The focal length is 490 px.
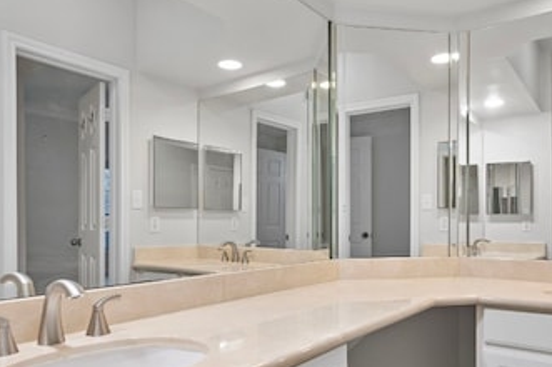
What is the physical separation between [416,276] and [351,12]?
1.38 metres

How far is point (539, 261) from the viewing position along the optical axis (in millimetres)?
2270

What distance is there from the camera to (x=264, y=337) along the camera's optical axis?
1212 mm

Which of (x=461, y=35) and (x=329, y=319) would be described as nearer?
(x=329, y=319)

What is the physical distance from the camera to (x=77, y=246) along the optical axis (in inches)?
54.7

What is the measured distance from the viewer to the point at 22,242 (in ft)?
4.11

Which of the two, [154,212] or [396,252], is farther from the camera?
[396,252]

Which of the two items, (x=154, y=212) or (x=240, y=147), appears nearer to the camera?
(x=154, y=212)

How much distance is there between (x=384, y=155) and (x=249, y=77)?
879mm

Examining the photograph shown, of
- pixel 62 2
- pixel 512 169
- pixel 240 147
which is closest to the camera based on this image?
pixel 62 2

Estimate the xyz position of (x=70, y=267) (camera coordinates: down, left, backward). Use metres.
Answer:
(0.24, 0.57, -1.37)

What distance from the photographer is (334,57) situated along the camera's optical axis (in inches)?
98.7

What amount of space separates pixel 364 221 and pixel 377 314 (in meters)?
1.05

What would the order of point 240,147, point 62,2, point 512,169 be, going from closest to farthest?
point 62,2, point 240,147, point 512,169

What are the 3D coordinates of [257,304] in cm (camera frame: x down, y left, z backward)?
(44, 6, -173)

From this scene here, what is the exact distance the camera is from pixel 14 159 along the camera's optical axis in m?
1.24

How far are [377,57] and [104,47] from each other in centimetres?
149

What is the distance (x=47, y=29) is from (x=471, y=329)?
2.27m

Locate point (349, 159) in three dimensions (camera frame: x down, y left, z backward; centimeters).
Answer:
(-12, -38, -249)

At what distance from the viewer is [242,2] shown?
2041 mm

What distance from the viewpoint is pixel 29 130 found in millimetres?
1291

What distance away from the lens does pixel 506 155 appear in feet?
7.99

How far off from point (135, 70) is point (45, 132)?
38cm
